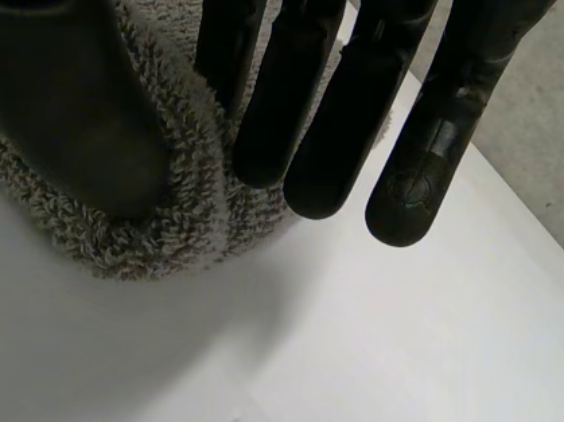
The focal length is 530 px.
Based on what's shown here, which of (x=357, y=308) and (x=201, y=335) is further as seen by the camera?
(x=357, y=308)

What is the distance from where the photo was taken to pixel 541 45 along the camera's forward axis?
57.6 cm

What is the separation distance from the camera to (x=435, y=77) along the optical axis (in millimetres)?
120

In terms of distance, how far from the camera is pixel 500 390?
0.255 metres

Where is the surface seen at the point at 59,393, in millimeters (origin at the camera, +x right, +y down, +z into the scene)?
(-46, 38, 104)

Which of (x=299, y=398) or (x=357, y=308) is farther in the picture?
(x=357, y=308)

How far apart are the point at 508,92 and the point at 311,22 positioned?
52.8 centimetres

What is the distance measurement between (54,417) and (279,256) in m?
0.106

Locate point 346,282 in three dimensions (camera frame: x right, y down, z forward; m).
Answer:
(0.026, 0.029, 0.217)

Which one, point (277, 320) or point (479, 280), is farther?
point (479, 280)

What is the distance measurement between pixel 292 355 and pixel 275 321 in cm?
1.2

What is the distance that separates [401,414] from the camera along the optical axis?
0.615 feet

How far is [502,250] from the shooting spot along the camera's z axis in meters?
0.417

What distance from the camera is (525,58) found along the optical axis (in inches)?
23.00

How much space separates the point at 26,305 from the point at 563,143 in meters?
0.602

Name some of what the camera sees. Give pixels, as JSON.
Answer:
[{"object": "towel", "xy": [154, 246]}]

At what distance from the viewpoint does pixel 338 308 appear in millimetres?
201

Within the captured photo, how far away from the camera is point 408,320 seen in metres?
0.233
